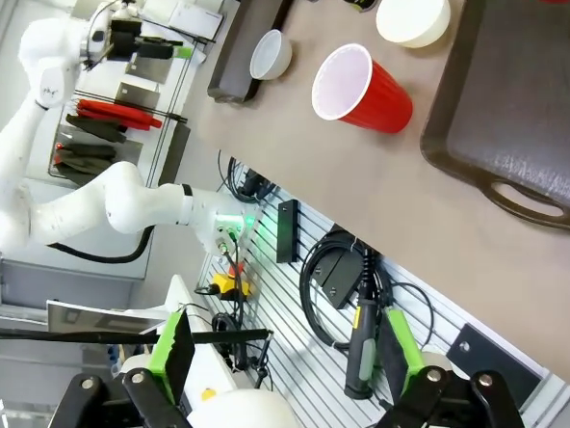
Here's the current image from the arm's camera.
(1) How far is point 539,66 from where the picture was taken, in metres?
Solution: 0.282 metres
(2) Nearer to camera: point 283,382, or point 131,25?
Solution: point 131,25
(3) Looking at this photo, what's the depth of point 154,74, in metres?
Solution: 3.575 metres
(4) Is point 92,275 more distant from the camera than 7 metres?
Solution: nope
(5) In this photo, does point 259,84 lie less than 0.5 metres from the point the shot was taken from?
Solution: nope
